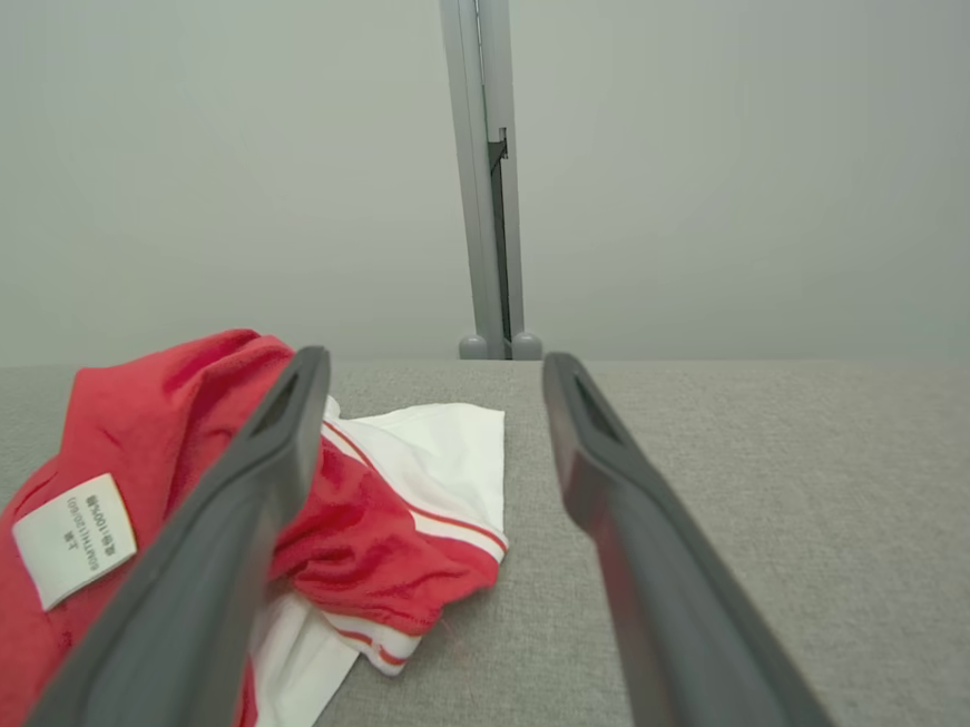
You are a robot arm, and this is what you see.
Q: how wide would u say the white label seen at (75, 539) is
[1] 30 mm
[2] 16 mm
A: 1
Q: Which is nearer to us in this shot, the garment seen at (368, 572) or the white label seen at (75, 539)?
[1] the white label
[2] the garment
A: 1
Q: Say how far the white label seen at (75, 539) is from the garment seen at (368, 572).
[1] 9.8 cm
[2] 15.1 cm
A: 1
